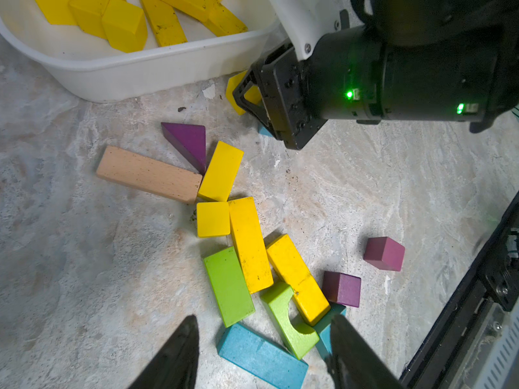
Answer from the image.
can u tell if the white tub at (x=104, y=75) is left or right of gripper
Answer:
Left
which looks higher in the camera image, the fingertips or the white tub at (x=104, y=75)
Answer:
The white tub at (x=104, y=75)
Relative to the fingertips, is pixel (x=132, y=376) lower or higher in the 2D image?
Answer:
Lower
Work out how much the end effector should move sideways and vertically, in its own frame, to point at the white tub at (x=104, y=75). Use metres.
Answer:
Left 0.129 metres, up 0.092 metres
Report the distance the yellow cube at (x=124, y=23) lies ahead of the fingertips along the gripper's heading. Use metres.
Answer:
0.199 metres
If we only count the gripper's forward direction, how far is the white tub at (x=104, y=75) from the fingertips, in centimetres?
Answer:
13.8 centimetres
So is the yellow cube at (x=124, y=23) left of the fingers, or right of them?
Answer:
Left
